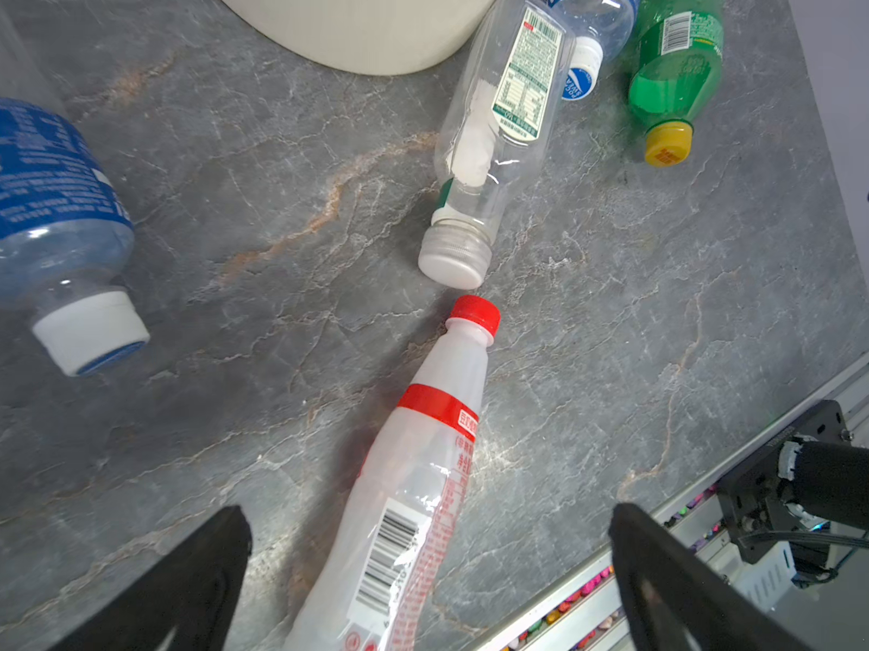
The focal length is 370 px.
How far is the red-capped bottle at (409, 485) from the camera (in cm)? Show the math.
Real size ≈ 5.1 cm
Opposite edges: (362, 465), (460, 508)
Apparent size = √((460 − 362)² + (508 − 465)²) = 107 px
Distance from the camera = focal length × real size / apparent size = 370 × 5.1 / 107 = 17.6 cm
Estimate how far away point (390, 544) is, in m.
0.160
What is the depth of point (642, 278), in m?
0.307
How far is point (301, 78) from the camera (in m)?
0.222
